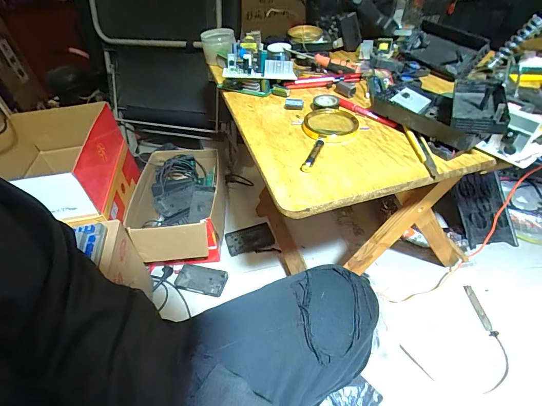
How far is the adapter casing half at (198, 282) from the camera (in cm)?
95.1
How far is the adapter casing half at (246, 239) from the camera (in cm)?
106.6
